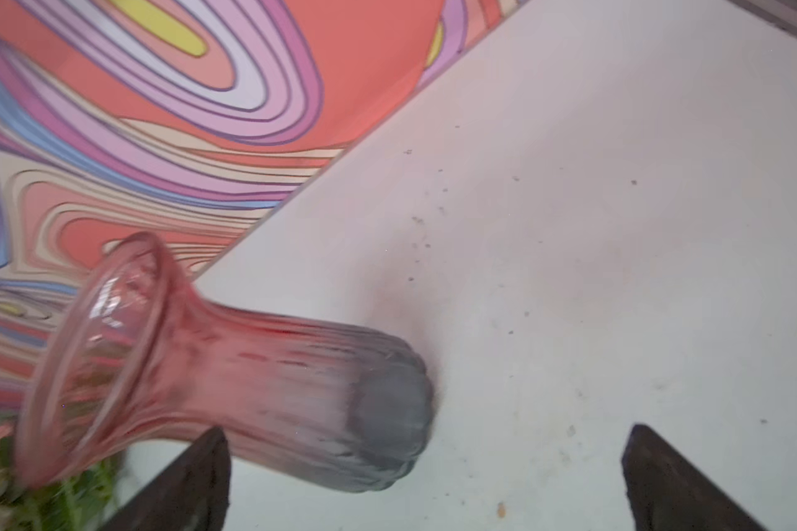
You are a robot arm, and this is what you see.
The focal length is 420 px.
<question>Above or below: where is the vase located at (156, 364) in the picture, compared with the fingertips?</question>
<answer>above</answer>
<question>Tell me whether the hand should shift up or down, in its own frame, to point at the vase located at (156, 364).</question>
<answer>down</answer>
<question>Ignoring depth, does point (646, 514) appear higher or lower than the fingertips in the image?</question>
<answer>lower</answer>
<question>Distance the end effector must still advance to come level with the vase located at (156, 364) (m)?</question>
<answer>0.058 metres</answer>
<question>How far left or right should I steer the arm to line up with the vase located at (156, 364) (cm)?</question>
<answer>left by 9.9 centimetres</answer>
